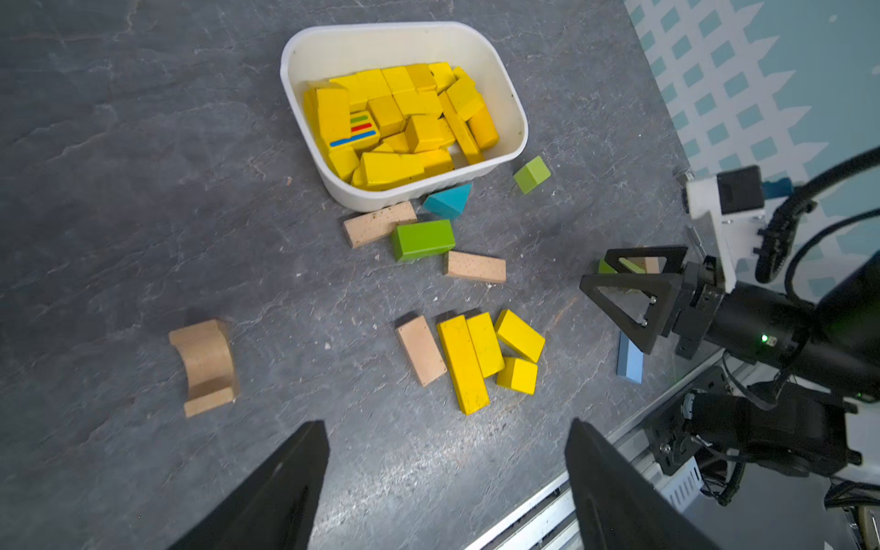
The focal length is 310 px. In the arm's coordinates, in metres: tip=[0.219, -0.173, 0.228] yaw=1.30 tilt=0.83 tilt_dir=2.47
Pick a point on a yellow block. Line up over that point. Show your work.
Yellow block: pixel (462, 363)
Where the gripper would land: (353, 387)
Offset right in the picture ~ 0.106 m
Offset up in the picture ~ 0.019 m
Picture right, in the arm's axes = (cos(yaw), sin(yaw)) = (cos(1.30), sin(1.30)) = (0.267, 0.964)
Picture up, in the arm's axes = (-sin(yaw), cos(yaw)) = (-0.964, 0.267)
Move = offset right * picture right + offset up * picture up = 0.106 * (0.267, 0.964) + 0.019 * (-0.964, 0.267) = (0.010, 0.107) m
Target = tip + move = (0.219, -0.173) + (0.010, 0.107) = (0.229, -0.066) m
Length of the move = sqrt(0.010**2 + 0.107**2) = 0.107 m
Lined up to begin with (within 0.02 m)? 0.107 >= 0.02, so no
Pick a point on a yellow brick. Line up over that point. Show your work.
Yellow brick: pixel (518, 376)
Where the gripper would land: (353, 387)
Offset right in the picture ~ 0.163 m
Offset up in the picture ~ 0.006 m
Picture right, in the arm's axes = (cos(yaw), sin(yaw)) = (cos(1.30), sin(1.30)) = (0.267, 0.964)
Picture up, in the arm's axes = (-sin(yaw), cos(yaw)) = (-0.964, 0.267)
Move = offset right * picture right + offset up * picture up = 0.163 * (0.267, 0.964) + 0.006 * (-0.964, 0.267) = (0.038, 0.159) m
Target = tip + move = (0.219, -0.173) + (0.038, 0.159) = (0.257, -0.014) m
Length of the move = sqrt(0.038**2 + 0.159**2) = 0.163 m
Lined up to begin with (within 0.02 m)? 0.163 >= 0.02, so no
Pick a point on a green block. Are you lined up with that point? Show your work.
Green block: pixel (423, 239)
Where the gripper would land: (353, 387)
Offset right in the picture ~ 0.056 m
Offset up in the picture ~ 0.134 m
Picture right, in the arm's axes = (cos(yaw), sin(yaw)) = (cos(1.30), sin(1.30)) = (0.267, 0.964)
Picture up, in the arm's axes = (-sin(yaw), cos(yaw)) = (-0.964, 0.267)
Move = offset right * picture right + offset up * picture up = 0.056 * (0.267, 0.964) + 0.134 * (-0.964, 0.267) = (-0.114, 0.090) m
Target = tip + move = (0.219, -0.173) + (-0.114, 0.090) = (0.105, -0.083) m
Length of the move = sqrt((-0.114)**2 + 0.090**2) = 0.145 m
Lined up (within 0.02 m)? 0.145 >= 0.02, so no
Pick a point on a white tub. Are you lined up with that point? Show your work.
White tub: pixel (325, 52)
Where the gripper would land: (353, 387)
Offset right in the picture ~ -0.053 m
Offset up in the picture ~ 0.293 m
Picture right, in the arm's axes = (cos(yaw), sin(yaw)) = (cos(1.30), sin(1.30)) = (0.267, 0.964)
Picture up, in the arm's axes = (-sin(yaw), cos(yaw)) = (-0.964, 0.267)
Move = offset right * picture right + offset up * picture up = -0.053 * (0.267, 0.964) + 0.293 * (-0.964, 0.267) = (-0.297, 0.027) m
Target = tip + move = (0.219, -0.173) + (-0.297, 0.027) = (-0.078, -0.146) m
Length of the move = sqrt((-0.297)**2 + 0.027**2) = 0.298 m
Lined up (within 0.02 m)? 0.298 >= 0.02, so no
